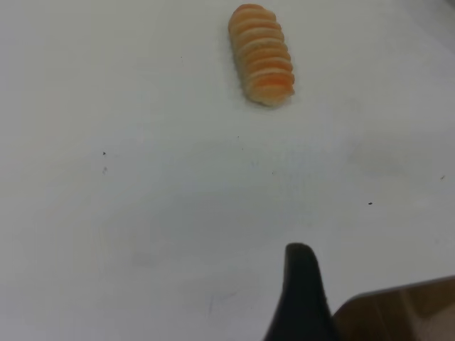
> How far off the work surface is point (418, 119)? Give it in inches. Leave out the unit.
0.0
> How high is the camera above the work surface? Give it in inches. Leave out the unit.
17.0
